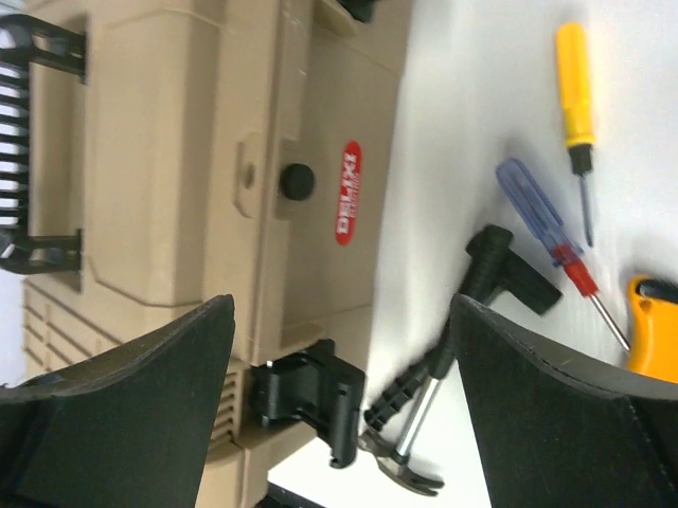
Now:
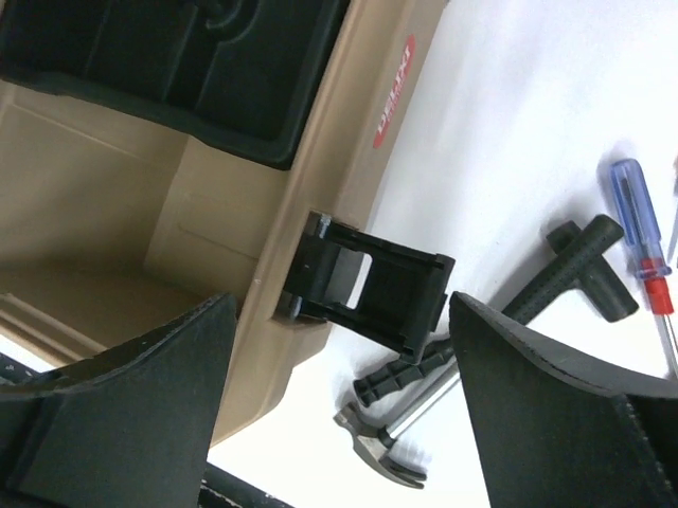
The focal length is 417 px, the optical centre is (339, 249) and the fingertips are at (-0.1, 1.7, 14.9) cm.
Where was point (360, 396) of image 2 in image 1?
[369, 424]
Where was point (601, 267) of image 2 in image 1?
[518, 264]
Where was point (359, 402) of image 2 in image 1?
[372, 429]
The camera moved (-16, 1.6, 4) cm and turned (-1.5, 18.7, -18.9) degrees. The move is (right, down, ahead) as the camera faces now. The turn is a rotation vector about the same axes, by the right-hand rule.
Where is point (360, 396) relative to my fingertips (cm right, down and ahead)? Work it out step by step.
In image 1: (369, 424)
Lens distortion: small
Corrected for the turn = (369, 424) rotated by (1.5, -18.7, 18.9) degrees = (173, 398)
Shift in x = 173 - 360 = -187 px
Pixels from centre = 173 - 339 = -166 px
Depth = (focal length * move right - pixels from centre * move ahead) / shift = (417 * (-16) - (-166) * 4) / (-187) = (-6672 - (-664)) / (-187) = -6008 / (-187) = 32.1 cm
Right of the camera = (x - centre x) * depth / focal length = (360 - 339) * 32.1 / 417 = 1.6 cm
Down from the camera = (y - centre y) * depth / focal length = (396 - 249) * 32.1 / 417 = 11.3 cm
From the fingertips = (right, down, depth) - fingertips = (1.6, 11.3, 32.1) - (-0.1, 1.7, 14.9) = (1.7, 9.6, 17.2) cm
Would the fingertips close on that exact spot? no
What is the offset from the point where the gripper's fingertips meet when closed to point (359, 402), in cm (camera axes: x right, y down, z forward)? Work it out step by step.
In image 1: (372, 429)
Lens distortion: small
Corrected for the turn = (372, 429) rotated by (1.5, -18.7, 18.9) degrees = (175, 403)
Shift in x = 175 - 359 = -184 px
Pixels from centre = 175 - 339 = -164 px
Depth = (focal length * move right - pixels from centre * move ahead) / shift = (417 * (-16) - (-164) * 4) / (-184) = (-6672 - (-656)) / (-184) = -6016 / (-184) = 32.7 cm
Right of the camera = (x - centre x) * depth / focal length = (359 - 339) * 32.7 / 417 = 1.6 cm
Down from the camera = (y - centre y) * depth / focal length = (402 - 249) * 32.7 / 417 = 12.0 cm
From the fingertips = (right, down, depth) - fingertips = (1.6, 12.0, 32.7) - (-0.1, 1.7, 14.9) = (1.7, 10.3, 17.8) cm
Would the fingertips close on that exact spot? no
